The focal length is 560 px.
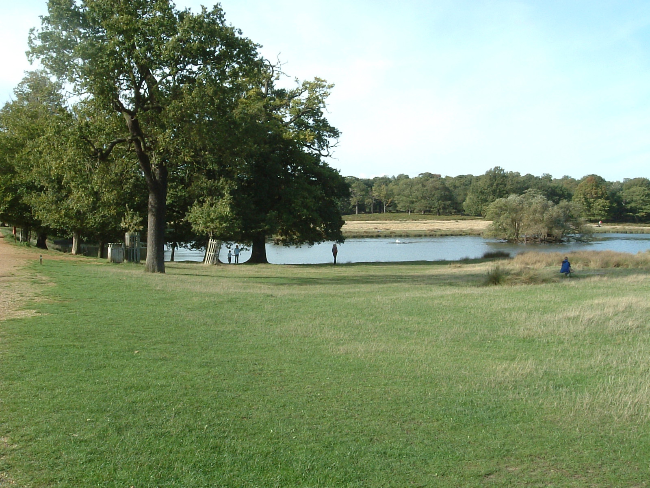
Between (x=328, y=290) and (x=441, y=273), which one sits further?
(x=441, y=273)

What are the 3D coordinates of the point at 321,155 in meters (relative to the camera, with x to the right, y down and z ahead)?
(-0.28, -6.39, 40.66)

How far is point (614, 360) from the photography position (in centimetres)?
878

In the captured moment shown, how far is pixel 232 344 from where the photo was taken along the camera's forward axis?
9773 mm

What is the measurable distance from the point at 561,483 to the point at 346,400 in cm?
265

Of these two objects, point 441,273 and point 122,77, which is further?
point 441,273

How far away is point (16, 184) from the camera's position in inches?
1414

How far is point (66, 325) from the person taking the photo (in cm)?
1073

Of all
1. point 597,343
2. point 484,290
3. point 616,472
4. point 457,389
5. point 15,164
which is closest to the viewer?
point 616,472

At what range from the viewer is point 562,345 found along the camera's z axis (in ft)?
33.0

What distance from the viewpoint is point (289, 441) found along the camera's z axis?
540cm

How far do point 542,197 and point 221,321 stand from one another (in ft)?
222

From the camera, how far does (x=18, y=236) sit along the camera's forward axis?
51312 millimetres

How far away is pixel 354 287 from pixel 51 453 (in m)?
16.0

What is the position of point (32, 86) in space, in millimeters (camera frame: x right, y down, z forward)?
(-25087, -13476, 48469)

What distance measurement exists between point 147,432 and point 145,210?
3067cm

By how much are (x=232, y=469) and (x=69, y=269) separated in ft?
67.2

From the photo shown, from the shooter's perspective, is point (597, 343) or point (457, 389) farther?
point (597, 343)

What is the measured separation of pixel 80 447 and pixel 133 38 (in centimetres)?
1829

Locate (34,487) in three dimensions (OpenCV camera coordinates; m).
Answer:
(-2.24, 1.88, 4.35)

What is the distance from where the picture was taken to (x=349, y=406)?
21.2 feet

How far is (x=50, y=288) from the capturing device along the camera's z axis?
53.7 feet

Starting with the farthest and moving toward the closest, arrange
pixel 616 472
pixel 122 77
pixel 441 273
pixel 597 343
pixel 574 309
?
pixel 441 273, pixel 122 77, pixel 574 309, pixel 597 343, pixel 616 472
